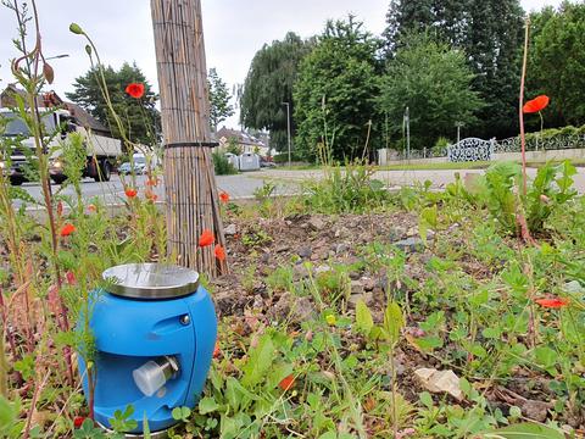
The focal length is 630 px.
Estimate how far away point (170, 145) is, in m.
1.17
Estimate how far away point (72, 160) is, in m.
0.92
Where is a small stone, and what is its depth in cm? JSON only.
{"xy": [439, 382], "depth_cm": 90.8}
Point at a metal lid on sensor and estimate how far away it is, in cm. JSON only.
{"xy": [151, 281], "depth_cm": 86.0}
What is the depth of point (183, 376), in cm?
86.0
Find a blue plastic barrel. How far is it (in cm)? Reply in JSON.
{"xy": [150, 343], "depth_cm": 83.6}
